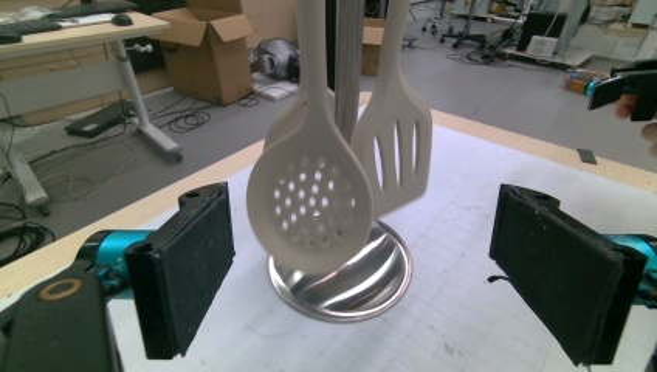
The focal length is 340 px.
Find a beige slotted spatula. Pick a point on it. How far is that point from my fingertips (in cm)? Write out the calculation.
Where the fingertips would meet: pixel (357, 207), depth ≈ 11.4 cm
Beige slotted spatula: pixel (392, 130), depth ≈ 22.3 cm
Forward = object depth - fingertip depth = 22.3 - 11.4 = 10.9 cm
Right of the fingertips ≈ 3.3 cm
Down from the fingertips ≈ -4.4 cm
Distance = √(forward² + right² + down²) = √(10.9² + 3.3² + (-4.4)²) = 12.2 cm
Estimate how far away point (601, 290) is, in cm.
6.3
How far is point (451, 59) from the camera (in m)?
3.06
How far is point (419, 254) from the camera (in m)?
0.36
